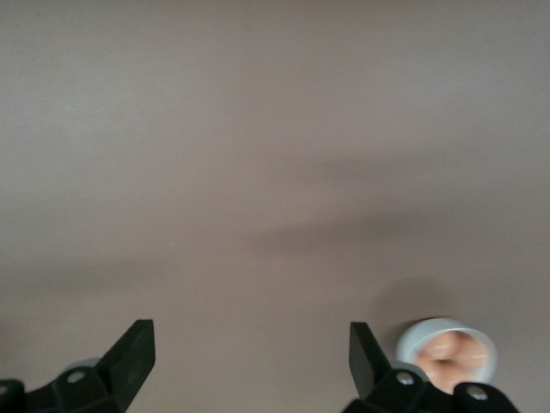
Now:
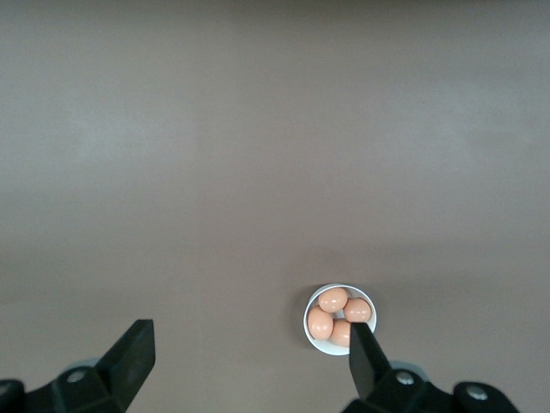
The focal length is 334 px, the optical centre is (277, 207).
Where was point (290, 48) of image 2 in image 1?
[375, 22]
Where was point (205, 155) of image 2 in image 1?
[266, 180]
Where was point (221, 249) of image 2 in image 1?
[293, 295]
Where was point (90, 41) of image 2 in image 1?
[87, 32]
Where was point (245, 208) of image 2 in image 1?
[321, 243]
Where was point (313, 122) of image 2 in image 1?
[406, 125]
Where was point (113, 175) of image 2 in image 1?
[145, 218]
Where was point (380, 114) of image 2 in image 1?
[492, 107]
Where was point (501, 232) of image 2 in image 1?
out of view
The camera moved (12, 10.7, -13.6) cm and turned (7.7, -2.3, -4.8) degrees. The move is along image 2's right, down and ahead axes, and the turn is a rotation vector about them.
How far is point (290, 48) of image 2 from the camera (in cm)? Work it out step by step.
Match in image 1: (375, 22)
Lens distortion: small
With the camera's turn undone = (375, 22) rotated by (-7.7, 2.3, 4.8) degrees = (396, 84)
Shift in x = 396 - 290 = 106 px
Pixels from centre = 396 - 277 = 119 px
Depth = (focal length * move right - pixels from centre * move ahead) / shift = (334 * 12 - 119 * (-13.6)) / 106 = (4008 - (-1618.4)) / 106 = 5626.4 / 106 = 53.1 cm
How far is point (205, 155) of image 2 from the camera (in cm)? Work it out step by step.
Match in image 1: (266, 180)
Lens distortion: small
With the camera's turn undone = (266, 180) rotated by (-7.7, 2.3, 4.8) degrees = (280, 225)
Shift in x = 280 - 205 = 75 px
Pixels from centre = 280 - 277 = 3 px
Depth = (focal length * move right - pixels from centre * move ahead) / shift = (334 * 12 - 3 * (-13.6)) / 75 = (4008 - (-40.8)) / 75 = 4048.8 / 75 = 54.0 cm
